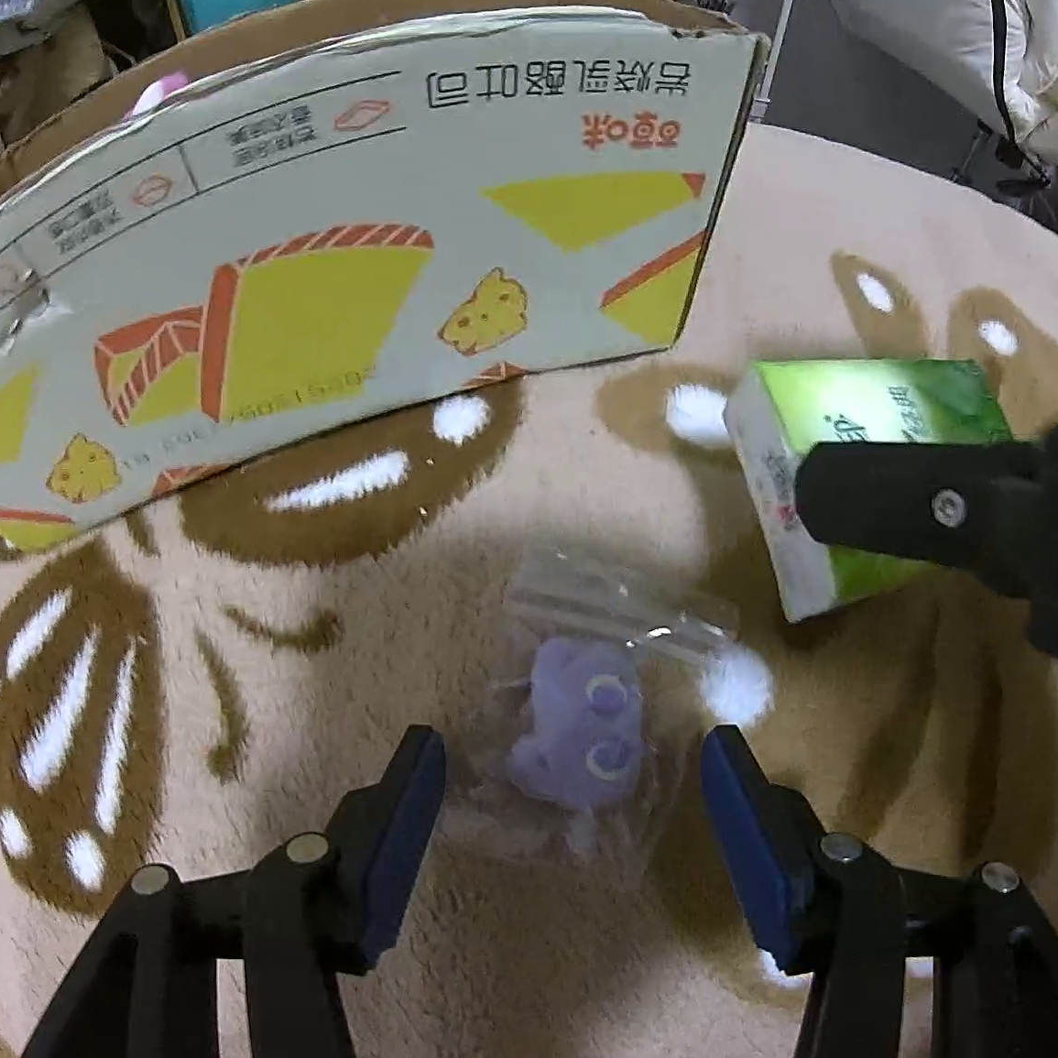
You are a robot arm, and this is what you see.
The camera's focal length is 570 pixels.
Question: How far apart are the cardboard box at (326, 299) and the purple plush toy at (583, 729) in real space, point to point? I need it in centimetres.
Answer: ~11.6 cm

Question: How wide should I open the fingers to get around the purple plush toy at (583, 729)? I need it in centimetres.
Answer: ~2.7 cm

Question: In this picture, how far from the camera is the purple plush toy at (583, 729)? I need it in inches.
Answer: ~4.8 in

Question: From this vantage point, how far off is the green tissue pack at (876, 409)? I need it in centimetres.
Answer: ~10.3 cm

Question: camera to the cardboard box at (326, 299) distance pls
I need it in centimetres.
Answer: ~11.0 cm

